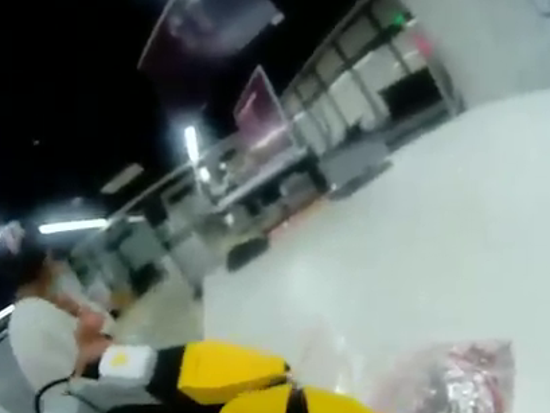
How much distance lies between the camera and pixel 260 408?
79 millimetres

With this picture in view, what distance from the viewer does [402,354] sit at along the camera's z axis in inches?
5.33

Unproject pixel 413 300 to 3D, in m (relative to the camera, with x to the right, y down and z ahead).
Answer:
(0.098, 0.063, 0.175)

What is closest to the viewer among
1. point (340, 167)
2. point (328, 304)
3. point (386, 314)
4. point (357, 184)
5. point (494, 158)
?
point (386, 314)

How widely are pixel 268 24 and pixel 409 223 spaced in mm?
545

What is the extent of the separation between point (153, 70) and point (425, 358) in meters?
1.078

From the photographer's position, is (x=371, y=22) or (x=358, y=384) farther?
(x=371, y=22)

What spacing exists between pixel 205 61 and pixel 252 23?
0.682 feet

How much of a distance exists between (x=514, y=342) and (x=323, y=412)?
10.5cm

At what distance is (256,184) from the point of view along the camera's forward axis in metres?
0.689

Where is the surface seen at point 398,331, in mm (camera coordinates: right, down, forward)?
(79, 77, 156)

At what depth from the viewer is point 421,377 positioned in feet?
0.367

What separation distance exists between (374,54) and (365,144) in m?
2.176

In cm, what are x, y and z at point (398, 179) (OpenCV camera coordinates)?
(23.2, -5.7, 50.6)

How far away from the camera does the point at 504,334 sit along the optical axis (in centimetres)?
10.0

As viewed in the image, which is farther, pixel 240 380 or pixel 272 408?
pixel 240 380

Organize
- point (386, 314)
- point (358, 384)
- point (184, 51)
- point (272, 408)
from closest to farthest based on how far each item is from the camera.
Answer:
point (272, 408) → point (358, 384) → point (386, 314) → point (184, 51)

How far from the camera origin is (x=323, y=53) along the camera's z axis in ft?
13.777

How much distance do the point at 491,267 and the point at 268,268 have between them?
0.330 meters

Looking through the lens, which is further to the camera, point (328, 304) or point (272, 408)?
point (328, 304)

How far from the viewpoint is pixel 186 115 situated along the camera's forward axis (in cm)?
91.7

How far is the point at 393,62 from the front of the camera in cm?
333.8

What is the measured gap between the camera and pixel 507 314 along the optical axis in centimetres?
11.0
